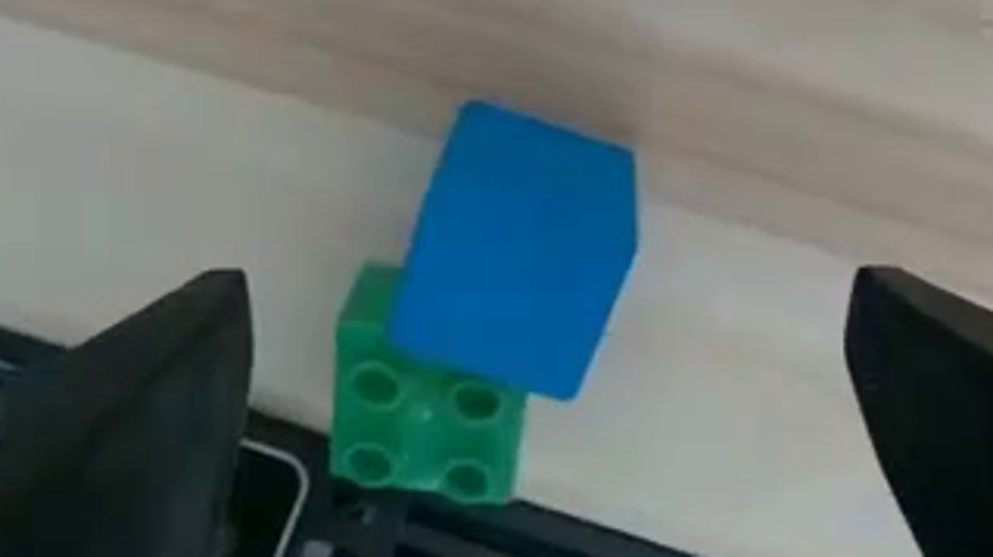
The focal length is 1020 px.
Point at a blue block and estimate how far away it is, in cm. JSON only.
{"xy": [521, 253], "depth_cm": 14.3}
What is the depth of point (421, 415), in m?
0.166
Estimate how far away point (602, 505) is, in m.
0.197
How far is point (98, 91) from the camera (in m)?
0.176
